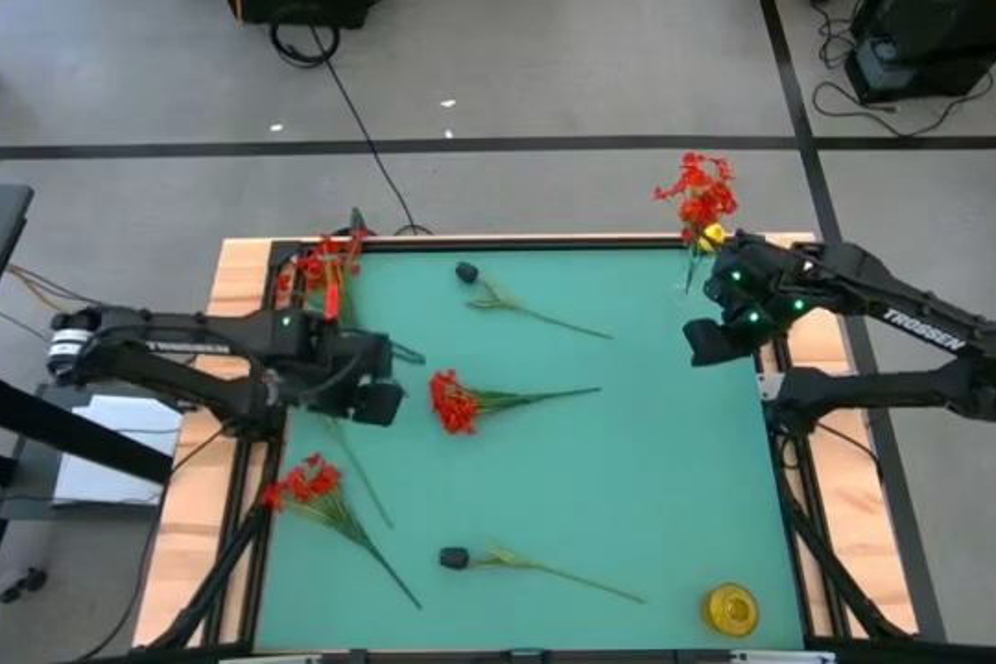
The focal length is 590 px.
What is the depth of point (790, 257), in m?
0.71
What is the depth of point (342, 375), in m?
0.77
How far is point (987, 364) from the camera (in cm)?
65.4
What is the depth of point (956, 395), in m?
0.72
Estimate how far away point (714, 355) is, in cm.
75.8
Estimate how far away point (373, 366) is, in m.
0.75
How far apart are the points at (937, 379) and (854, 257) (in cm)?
23.7
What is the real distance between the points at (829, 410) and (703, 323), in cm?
29.1
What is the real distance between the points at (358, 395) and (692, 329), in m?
0.48
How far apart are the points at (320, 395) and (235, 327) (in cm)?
16.0
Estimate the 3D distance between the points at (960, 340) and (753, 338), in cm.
22.1
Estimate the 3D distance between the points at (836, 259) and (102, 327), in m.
0.83
